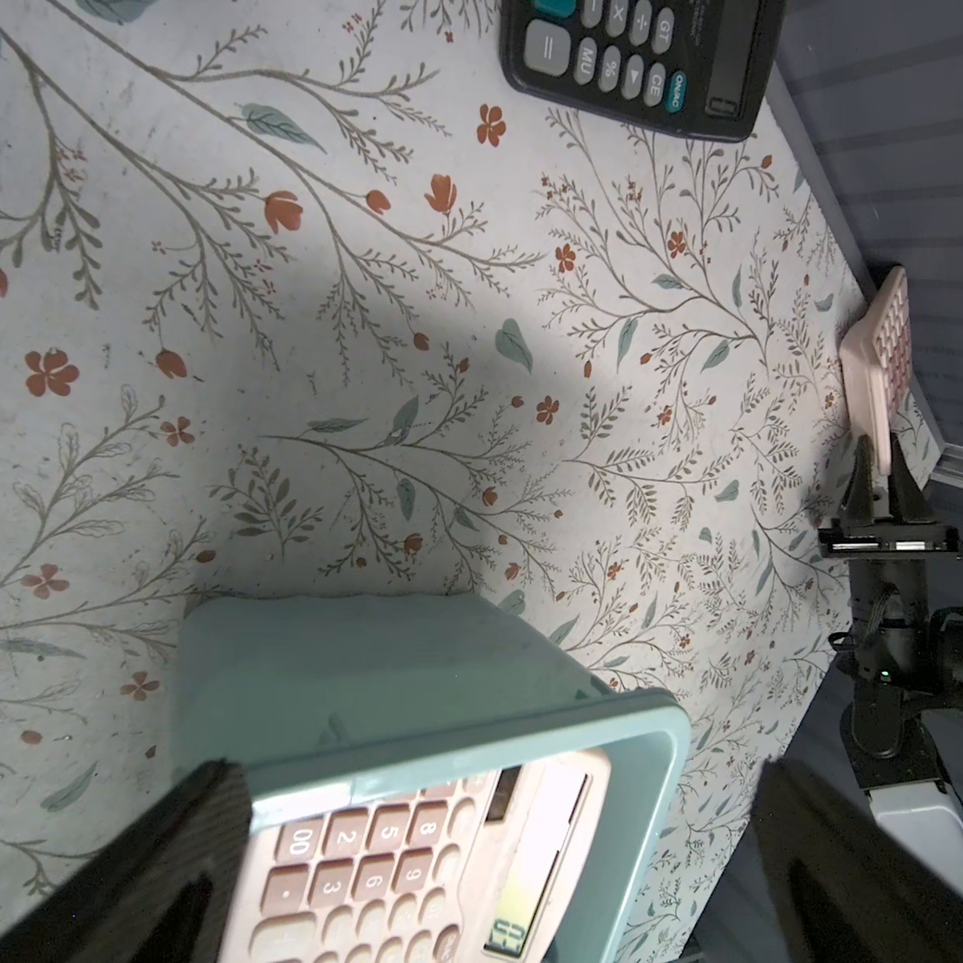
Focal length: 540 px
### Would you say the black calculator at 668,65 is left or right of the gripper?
Right

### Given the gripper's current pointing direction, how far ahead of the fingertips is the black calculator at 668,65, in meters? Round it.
0.27 m

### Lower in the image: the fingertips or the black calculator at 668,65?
The fingertips

